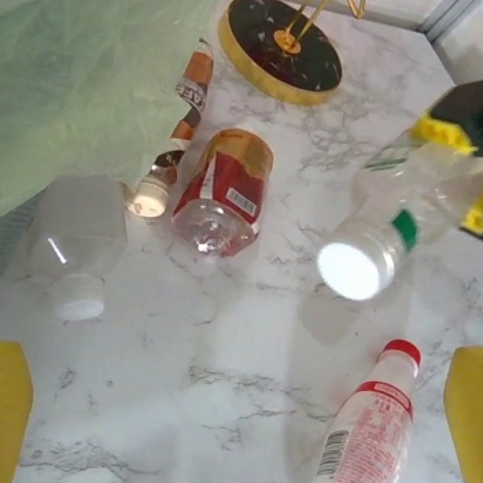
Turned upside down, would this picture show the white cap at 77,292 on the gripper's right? yes
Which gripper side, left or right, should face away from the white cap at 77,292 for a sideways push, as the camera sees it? right
